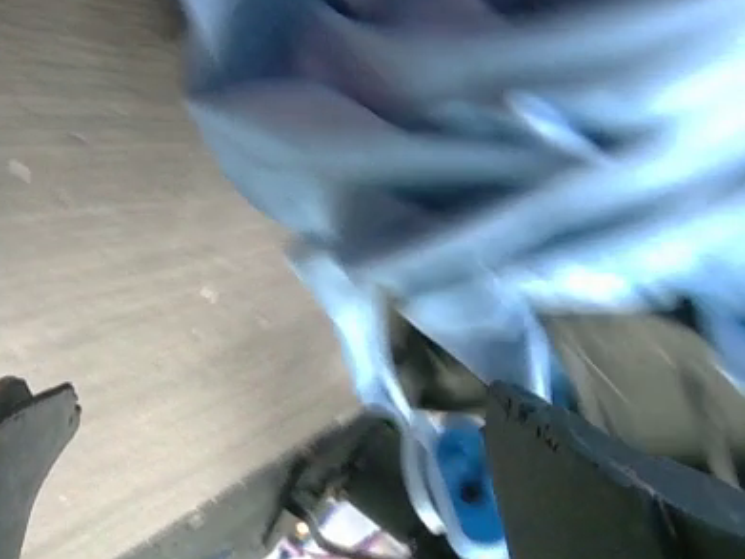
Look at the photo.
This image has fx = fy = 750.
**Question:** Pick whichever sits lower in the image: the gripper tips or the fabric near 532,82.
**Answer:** the gripper tips

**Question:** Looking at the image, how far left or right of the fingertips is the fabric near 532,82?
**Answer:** right: 1.4 inches

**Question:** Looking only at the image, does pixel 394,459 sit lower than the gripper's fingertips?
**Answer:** yes

